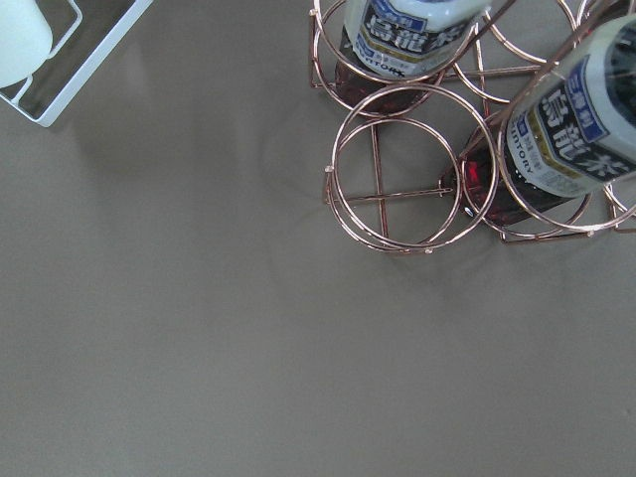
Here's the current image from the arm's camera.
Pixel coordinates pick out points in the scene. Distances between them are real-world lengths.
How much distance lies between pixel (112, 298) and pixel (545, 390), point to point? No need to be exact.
13 inches.
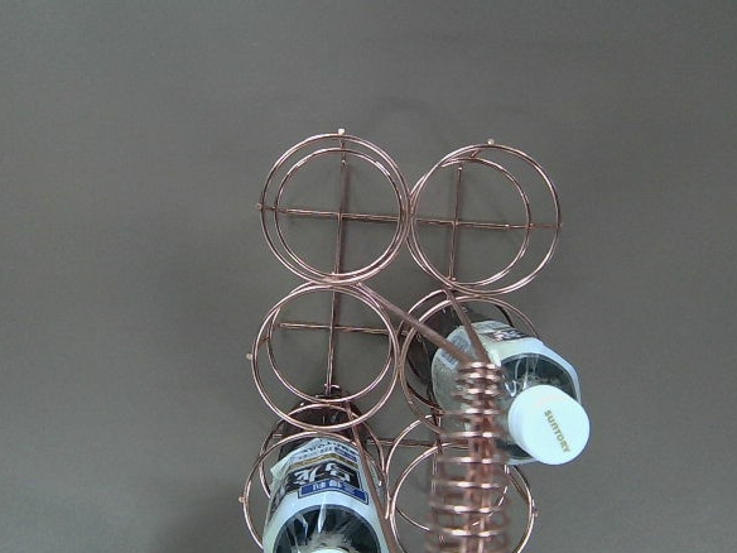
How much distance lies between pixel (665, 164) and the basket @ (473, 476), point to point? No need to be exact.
13 inches.
